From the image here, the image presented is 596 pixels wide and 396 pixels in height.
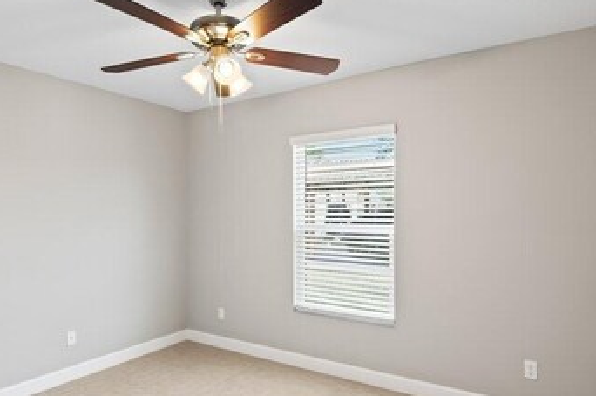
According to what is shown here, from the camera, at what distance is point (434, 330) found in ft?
10.6

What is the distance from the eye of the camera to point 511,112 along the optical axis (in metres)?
2.99

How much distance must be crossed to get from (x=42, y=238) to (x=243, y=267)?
1.82 metres

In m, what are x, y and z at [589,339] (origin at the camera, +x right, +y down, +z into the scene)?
(1.79, 0.88, 2.74)

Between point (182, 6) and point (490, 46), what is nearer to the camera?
point (182, 6)

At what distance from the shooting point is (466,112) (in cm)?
315

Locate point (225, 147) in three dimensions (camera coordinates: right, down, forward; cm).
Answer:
(-77, -52, 437)

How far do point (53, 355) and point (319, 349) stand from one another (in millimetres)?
2246

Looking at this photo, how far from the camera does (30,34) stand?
264cm

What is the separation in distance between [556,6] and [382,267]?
2053 mm

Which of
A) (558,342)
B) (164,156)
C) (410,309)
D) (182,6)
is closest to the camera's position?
(182,6)

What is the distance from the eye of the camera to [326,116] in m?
3.76

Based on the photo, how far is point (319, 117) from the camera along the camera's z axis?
149 inches

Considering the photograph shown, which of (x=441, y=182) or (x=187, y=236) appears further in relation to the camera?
(x=187, y=236)

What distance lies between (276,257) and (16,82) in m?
2.60

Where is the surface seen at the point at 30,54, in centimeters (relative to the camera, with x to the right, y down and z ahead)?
(-195, -103, 297)

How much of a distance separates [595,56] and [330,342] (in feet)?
9.09

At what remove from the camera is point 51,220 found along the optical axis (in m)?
3.39

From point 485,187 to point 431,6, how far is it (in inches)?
50.9

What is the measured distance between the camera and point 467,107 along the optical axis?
314 centimetres

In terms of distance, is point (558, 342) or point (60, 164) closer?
point (558, 342)

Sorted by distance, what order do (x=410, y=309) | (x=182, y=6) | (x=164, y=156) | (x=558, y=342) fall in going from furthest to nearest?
(x=164, y=156), (x=410, y=309), (x=558, y=342), (x=182, y=6)

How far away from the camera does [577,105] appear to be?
9.19ft
